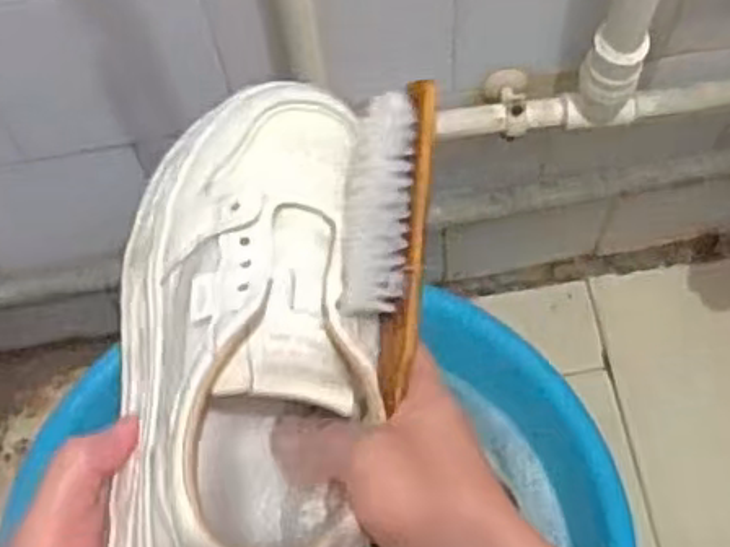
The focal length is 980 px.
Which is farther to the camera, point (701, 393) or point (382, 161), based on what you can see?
point (701, 393)

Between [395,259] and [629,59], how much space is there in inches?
12.05

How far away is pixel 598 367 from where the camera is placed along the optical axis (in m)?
0.92

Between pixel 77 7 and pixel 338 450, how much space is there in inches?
13.50

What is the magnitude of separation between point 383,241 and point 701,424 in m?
0.61

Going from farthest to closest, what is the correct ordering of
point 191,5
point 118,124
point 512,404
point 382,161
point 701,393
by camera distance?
point 701,393
point 512,404
point 118,124
point 191,5
point 382,161

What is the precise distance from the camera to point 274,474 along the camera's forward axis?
37.8cm

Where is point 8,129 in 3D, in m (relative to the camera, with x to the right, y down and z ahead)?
(-0.236, -0.095, 0.662)

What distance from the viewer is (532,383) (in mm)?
766

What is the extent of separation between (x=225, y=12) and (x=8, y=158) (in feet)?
0.67

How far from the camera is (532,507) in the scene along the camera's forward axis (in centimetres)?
77.0

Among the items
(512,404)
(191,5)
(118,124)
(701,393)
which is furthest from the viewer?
(701,393)

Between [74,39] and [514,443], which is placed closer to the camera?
[74,39]

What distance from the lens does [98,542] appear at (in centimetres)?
38.3

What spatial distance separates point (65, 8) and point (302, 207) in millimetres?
264

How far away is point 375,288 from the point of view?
1.237ft

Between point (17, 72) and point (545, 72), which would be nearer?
point (17, 72)

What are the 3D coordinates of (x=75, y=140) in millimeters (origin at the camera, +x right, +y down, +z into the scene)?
(-195, -89, 673)

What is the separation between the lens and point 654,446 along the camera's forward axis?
2.882 feet

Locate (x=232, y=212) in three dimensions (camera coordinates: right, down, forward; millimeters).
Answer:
(-51, -23, 383)

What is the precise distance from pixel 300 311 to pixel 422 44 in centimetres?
31.3

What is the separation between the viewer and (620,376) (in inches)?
36.09

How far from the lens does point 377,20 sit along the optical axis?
24.38 inches
